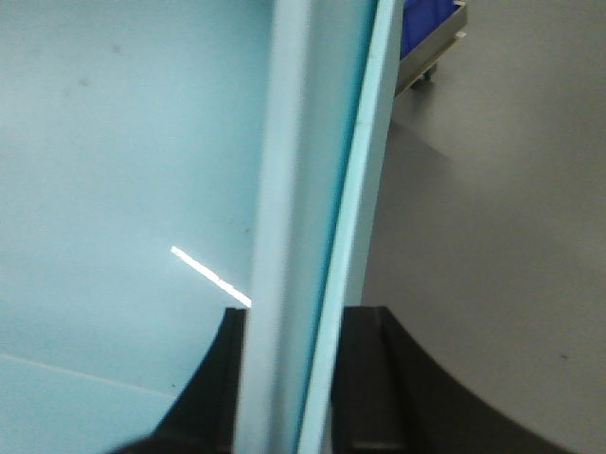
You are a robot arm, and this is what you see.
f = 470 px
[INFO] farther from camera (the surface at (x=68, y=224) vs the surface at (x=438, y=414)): the surface at (x=68, y=224)
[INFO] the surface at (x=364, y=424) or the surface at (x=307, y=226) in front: the surface at (x=364, y=424)
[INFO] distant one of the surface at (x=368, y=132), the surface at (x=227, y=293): the surface at (x=227, y=293)
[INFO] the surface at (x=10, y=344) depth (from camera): 22.0 centimeters
